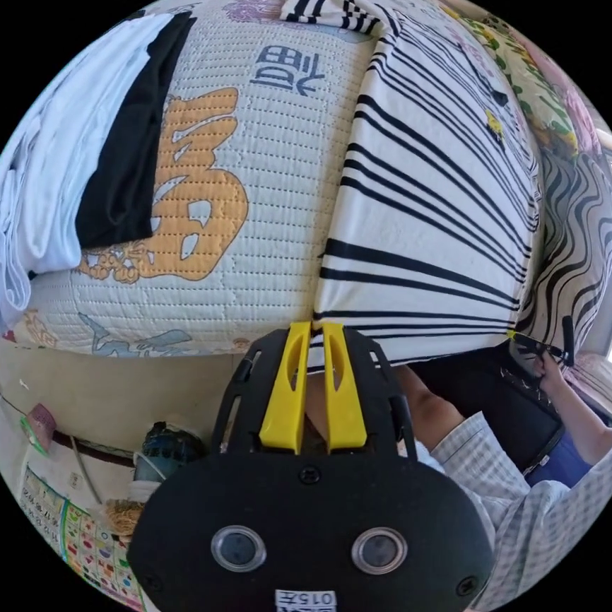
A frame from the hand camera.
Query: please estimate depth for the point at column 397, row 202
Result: 16.4 cm
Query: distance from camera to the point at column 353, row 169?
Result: 14.0 cm
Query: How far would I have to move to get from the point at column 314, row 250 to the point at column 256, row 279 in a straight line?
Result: 5.2 cm
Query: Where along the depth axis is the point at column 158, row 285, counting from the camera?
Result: 12.9 cm
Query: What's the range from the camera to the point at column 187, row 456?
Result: 54.2 cm
